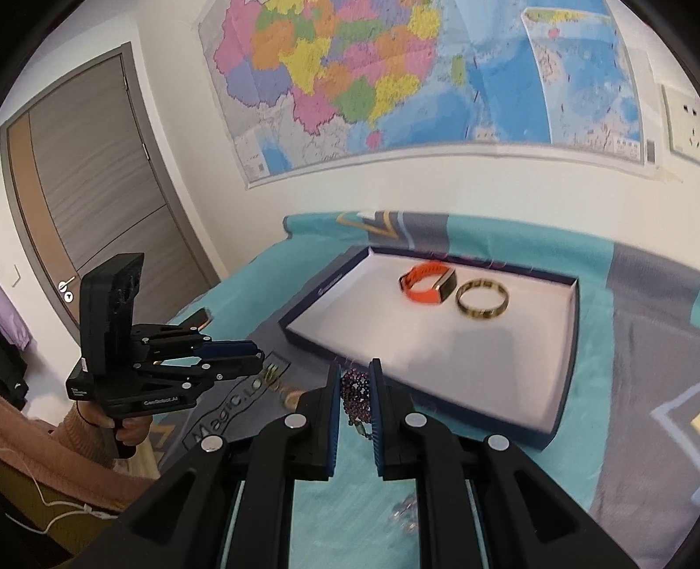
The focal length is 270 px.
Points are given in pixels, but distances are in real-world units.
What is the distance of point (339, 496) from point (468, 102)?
0.444 meters

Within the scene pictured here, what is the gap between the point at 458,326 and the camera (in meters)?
0.258

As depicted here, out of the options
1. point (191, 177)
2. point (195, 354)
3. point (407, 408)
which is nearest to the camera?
point (407, 408)

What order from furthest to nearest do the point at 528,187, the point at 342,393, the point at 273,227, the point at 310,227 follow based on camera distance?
1. the point at 273,227
2. the point at 310,227
3. the point at 528,187
4. the point at 342,393

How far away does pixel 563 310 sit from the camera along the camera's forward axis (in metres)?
0.222

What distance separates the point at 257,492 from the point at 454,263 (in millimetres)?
321

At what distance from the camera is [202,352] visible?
20.7 cm

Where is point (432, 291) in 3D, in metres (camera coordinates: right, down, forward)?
(0.090, 0.007, 0.286)

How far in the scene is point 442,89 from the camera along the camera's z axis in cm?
27.9

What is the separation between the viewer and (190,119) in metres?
0.769

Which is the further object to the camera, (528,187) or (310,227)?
(310,227)

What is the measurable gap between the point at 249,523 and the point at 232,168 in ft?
3.023

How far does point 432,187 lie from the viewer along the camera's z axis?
0.387 meters

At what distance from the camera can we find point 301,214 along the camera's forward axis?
2.063ft

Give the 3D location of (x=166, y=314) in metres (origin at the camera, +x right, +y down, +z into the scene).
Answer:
(-1.024, 0.151, 1.247)

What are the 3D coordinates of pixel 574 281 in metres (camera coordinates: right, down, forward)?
(0.240, -0.008, 0.216)

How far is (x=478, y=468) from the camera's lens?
59 millimetres

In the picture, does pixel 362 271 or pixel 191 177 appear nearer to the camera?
pixel 362 271

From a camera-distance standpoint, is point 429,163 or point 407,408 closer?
point 407,408

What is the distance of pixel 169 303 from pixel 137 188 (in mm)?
660

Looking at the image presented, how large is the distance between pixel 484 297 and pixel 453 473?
0.856 ft

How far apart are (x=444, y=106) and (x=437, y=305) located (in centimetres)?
27.2

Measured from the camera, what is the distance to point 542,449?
0.127 m
